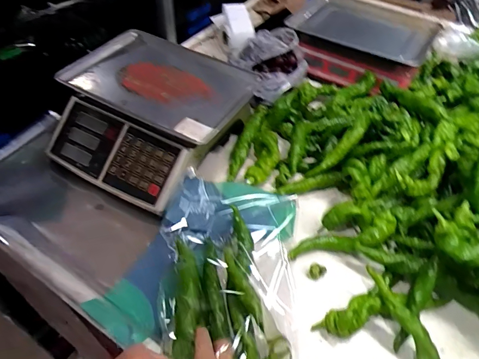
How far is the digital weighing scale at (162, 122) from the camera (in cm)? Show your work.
Edge pixels: (55, 74), (218, 143)
Actual span ≈ 34.6 cm
Apparent span = √((218 − 55)² + (143 − 74)²) = 177 px
Focal length ≈ 380 px
Depth = focal length × actual span / apparent span = 380 × 34.6 / 177 = 74.3 cm
